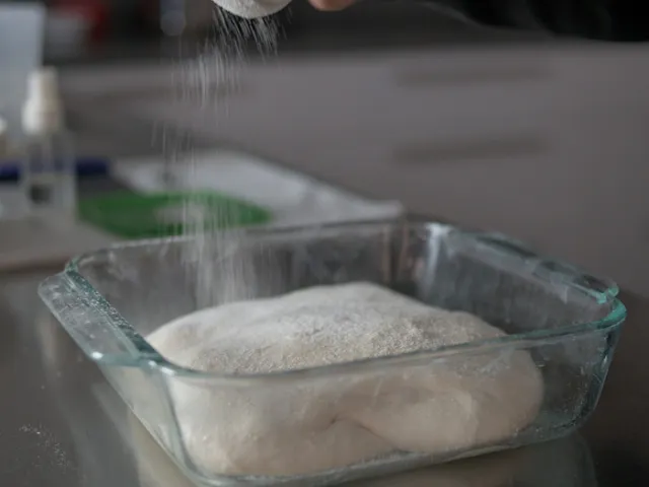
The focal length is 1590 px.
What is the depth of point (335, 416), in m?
0.685
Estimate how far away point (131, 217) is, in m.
1.202
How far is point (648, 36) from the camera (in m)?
0.986
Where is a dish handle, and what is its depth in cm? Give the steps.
Pixel: (93, 321)
Opposite edges: (46, 279), (140, 362)
Size in the image = √((140 - 46)² + (362 - 279)²) = 125 px
Physical size ≈ 5.6 cm
Depth = focal length · physical size / size in the image = 1590 · 5.6 / 125 = 71.2 cm
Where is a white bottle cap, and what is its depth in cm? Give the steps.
Pixel: (43, 103)
Opposite edges: (41, 133), (45, 68)
Size in the image = √((45 - 41)² + (133 - 68)²) = 65 px
Physical size ≈ 5.0 cm
Depth = focal length · physical size / size in the image = 1590 · 5.0 / 65 = 122.3 cm
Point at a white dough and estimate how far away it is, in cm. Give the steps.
Pixel: (340, 399)
Opposite edges: (172, 384), (541, 384)
Size in the image = 541 - 172 = 369 px
Physical size ≈ 16.2 cm
Depth = focal length · physical size / size in the image = 1590 · 16.2 / 369 = 69.8 cm
